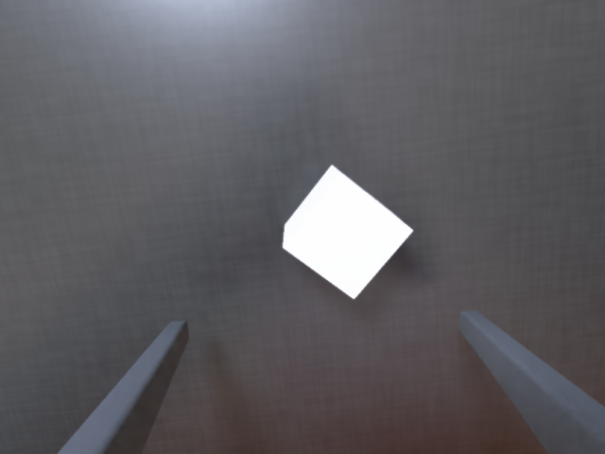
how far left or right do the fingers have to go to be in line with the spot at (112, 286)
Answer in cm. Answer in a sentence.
Centering the tool tip on the spot at (112, 286) calls for a sideways translation of 8.6 cm left.
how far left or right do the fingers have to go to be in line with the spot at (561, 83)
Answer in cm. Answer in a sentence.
Centering the tool tip on the spot at (561, 83) calls for a sideways translation of 8.8 cm right.
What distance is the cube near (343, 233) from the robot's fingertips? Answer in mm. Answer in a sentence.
The Euclidean distance from the gripper fingertips to the cube near (343, 233) is 37 mm.
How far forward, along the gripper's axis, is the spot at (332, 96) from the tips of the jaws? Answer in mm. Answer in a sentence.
Along where the gripper points, the separation between its tips and the spot at (332, 96) is 24 mm.
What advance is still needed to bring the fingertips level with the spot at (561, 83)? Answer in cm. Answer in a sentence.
Looking down the gripper's axis, the fingertips are behind the spot at (561, 83) by 2.3 cm.
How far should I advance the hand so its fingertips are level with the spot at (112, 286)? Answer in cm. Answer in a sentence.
Along where the gripper points, the separation between its tips and the spot at (112, 286) is 2.3 cm.
